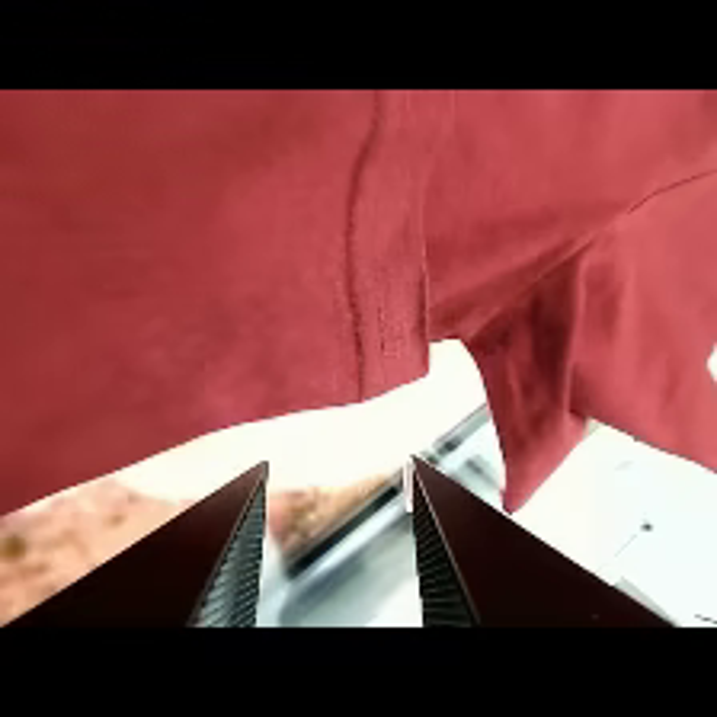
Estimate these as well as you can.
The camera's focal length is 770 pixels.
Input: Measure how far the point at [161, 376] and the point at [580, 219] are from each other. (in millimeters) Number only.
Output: 142
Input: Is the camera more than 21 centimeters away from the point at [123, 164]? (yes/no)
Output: No.
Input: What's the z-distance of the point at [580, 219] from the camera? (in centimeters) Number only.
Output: 24.8
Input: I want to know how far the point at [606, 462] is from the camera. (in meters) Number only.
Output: 0.390
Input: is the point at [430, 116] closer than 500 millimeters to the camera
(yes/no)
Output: Yes.
